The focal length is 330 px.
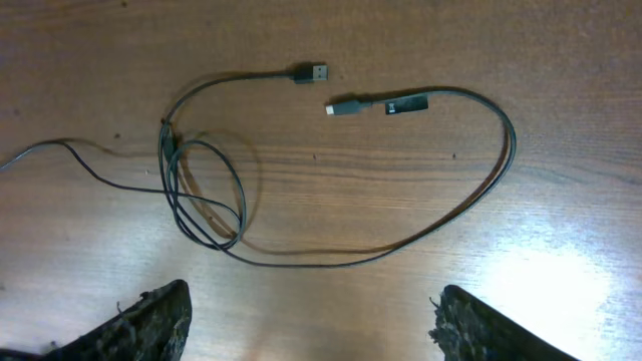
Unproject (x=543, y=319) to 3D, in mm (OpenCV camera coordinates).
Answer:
(215, 134, 308)

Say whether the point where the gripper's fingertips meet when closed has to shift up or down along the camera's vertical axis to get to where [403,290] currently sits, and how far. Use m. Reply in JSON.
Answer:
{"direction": "down", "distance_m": 0.079}

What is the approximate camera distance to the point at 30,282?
483 mm

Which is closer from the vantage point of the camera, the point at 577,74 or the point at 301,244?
the point at 577,74

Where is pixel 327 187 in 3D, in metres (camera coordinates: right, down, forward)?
(0.009, 0.007, 0.319)

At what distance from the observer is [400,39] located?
0.263m

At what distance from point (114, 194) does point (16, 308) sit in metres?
0.324

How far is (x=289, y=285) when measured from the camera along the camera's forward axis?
36.8 centimetres

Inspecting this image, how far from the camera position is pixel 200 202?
36.2cm

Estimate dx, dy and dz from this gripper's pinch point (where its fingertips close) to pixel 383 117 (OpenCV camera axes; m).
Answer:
(0.058, -0.089, 0.190)

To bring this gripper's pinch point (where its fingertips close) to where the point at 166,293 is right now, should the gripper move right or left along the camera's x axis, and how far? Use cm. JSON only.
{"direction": "left", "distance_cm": 3.8}

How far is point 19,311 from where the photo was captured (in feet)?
1.682

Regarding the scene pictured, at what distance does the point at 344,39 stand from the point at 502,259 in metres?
0.243

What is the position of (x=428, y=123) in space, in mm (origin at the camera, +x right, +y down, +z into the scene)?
(95, -48, 278)

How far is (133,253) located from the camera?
412mm

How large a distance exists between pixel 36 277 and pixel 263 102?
0.456 meters

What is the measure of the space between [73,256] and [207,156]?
0.894 feet

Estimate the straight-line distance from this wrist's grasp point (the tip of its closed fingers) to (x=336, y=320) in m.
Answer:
0.301

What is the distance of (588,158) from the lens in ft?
0.843

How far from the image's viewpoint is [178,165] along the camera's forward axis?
35.4cm

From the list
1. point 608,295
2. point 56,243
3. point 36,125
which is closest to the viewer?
point 608,295

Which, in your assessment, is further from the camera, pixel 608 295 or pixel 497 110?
pixel 608 295

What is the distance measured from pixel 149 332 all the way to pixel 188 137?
29.6cm

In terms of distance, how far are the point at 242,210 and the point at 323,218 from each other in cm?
9.0

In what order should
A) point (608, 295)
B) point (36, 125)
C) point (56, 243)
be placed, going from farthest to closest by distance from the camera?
point (56, 243) > point (36, 125) > point (608, 295)

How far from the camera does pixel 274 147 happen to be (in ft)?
1.048

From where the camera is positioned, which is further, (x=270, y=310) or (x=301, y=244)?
(x=270, y=310)
